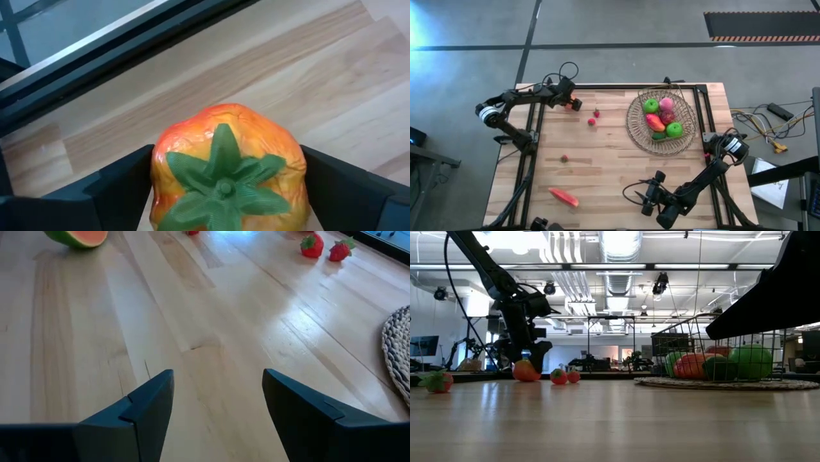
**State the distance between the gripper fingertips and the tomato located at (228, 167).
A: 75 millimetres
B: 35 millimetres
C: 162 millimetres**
B

